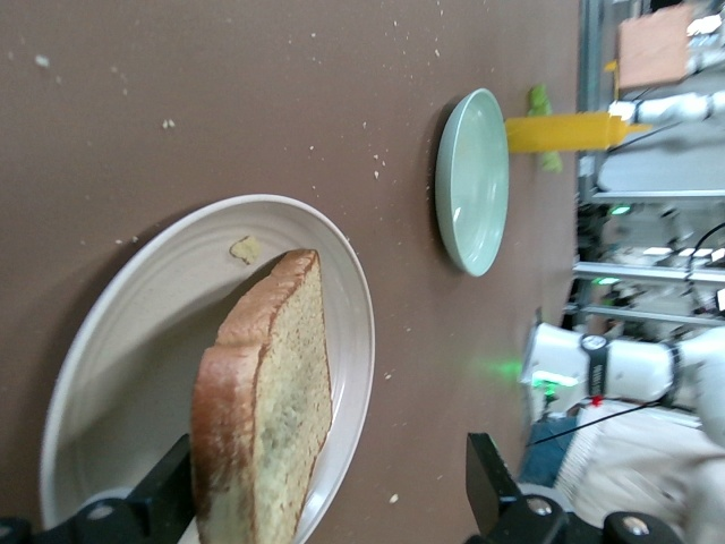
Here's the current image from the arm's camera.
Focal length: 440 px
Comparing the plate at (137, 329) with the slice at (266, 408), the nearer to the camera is the slice.
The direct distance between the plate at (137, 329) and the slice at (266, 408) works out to 7cm.
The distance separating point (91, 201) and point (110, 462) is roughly 10cm.
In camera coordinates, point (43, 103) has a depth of 15cm.
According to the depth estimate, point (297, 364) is 19cm from the camera.
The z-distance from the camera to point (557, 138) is 57cm.
